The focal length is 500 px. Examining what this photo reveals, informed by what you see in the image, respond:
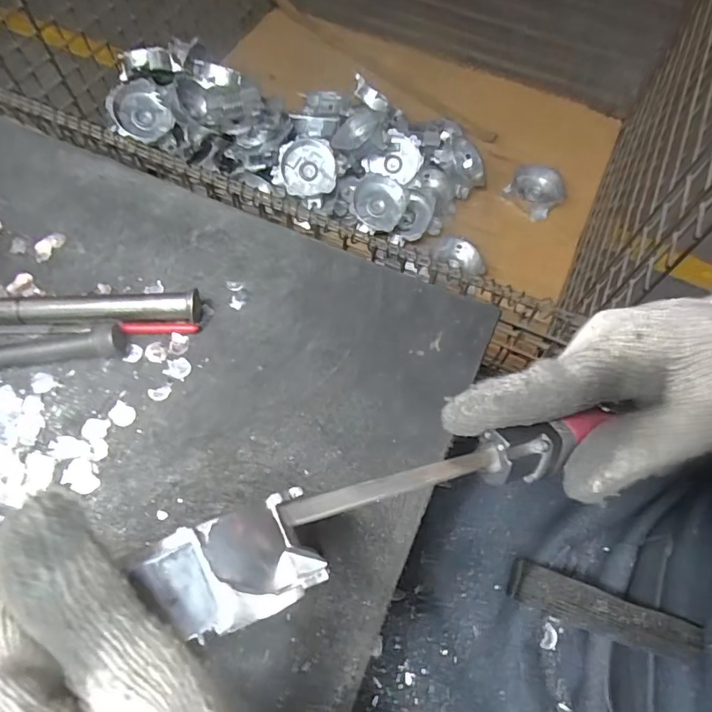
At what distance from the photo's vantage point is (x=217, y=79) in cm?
121.0

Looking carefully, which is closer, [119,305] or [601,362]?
[601,362]

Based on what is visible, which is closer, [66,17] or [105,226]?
[105,226]

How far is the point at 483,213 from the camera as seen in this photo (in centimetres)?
123.3

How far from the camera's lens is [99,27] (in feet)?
3.709

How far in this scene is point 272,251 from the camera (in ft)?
1.357

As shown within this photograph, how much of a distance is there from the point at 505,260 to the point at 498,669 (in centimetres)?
106.8

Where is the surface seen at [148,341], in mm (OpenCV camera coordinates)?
(-156, -11, 377)

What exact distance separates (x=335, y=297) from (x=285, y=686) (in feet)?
0.847

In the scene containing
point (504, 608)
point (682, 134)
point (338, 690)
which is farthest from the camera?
point (682, 134)

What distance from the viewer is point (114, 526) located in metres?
0.319

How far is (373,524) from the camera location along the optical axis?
1.055 ft

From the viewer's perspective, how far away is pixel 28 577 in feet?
0.456

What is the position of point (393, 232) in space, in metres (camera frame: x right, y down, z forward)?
(0.088, -0.288, 1.164)

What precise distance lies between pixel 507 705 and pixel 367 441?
17.7 centimetres

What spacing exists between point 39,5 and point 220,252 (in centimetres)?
99.3

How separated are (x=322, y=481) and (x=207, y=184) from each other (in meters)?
0.662

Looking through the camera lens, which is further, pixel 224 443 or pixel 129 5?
pixel 129 5

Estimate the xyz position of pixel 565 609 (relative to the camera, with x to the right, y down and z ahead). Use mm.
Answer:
(124, 150, 297)

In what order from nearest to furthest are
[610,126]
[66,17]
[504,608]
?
[504,608] → [66,17] → [610,126]

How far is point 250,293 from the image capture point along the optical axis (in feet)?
1.309

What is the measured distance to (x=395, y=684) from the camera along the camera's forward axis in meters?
0.346

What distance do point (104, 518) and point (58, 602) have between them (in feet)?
0.644
